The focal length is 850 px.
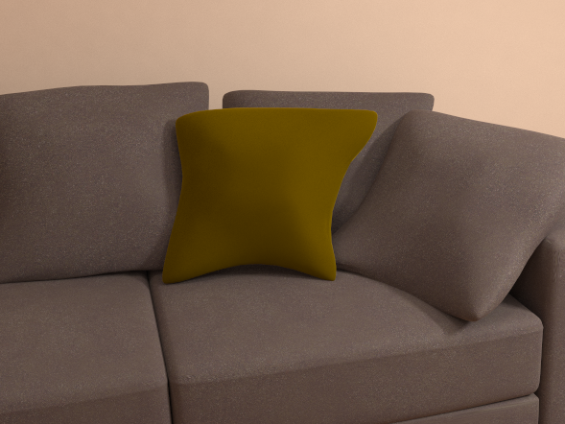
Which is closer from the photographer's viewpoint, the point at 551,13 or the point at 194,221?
the point at 194,221

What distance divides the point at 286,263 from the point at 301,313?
0.25m

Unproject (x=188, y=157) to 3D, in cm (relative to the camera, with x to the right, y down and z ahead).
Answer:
(-29, -17, 268)

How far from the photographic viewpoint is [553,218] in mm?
2270

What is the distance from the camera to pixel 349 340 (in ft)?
7.20

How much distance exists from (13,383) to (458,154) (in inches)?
53.2

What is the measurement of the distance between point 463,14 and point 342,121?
1.18m

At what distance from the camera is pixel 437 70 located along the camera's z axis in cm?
355

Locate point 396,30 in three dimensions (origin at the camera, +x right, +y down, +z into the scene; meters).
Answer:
(0.47, -0.74, 3.46)

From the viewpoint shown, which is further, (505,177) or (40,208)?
(40,208)

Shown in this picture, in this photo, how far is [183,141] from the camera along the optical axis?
272 centimetres

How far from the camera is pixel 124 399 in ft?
6.78

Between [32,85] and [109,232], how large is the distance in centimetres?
86

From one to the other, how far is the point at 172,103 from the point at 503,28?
1525mm

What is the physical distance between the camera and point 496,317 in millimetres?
2294

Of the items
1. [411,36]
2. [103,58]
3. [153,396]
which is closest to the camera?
[153,396]

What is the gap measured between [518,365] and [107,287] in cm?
124

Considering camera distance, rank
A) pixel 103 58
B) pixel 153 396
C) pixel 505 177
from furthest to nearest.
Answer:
pixel 103 58 → pixel 505 177 → pixel 153 396

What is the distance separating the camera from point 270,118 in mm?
2687

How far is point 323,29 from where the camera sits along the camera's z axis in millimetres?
3402

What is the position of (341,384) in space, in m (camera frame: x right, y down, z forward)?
(0.15, 0.45, 2.18)

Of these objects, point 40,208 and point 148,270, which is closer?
point 40,208

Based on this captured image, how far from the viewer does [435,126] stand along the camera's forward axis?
2628mm
